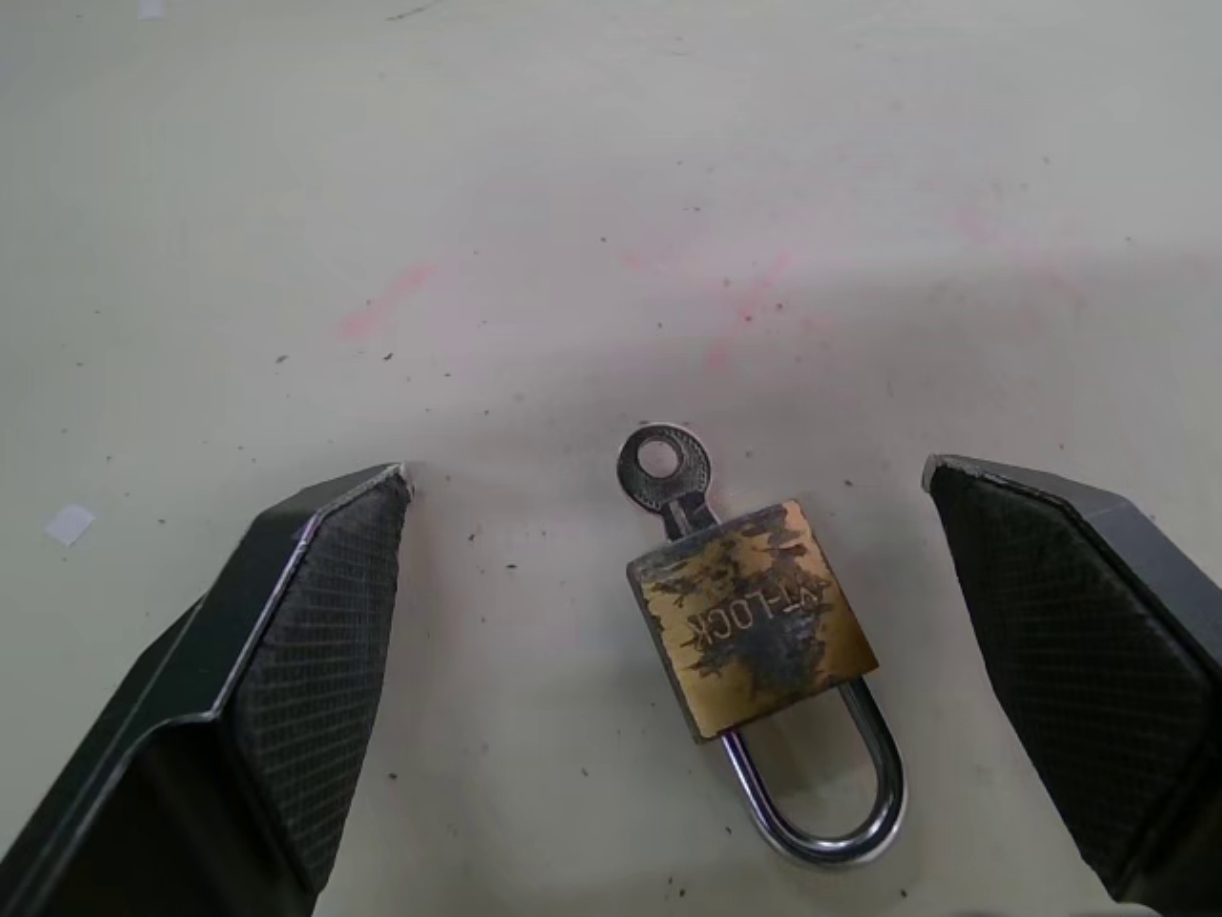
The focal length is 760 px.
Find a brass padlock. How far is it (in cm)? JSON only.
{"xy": [749, 616], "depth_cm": 8.8}
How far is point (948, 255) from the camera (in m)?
0.13
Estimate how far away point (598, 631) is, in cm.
10.2
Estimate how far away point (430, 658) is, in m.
0.10
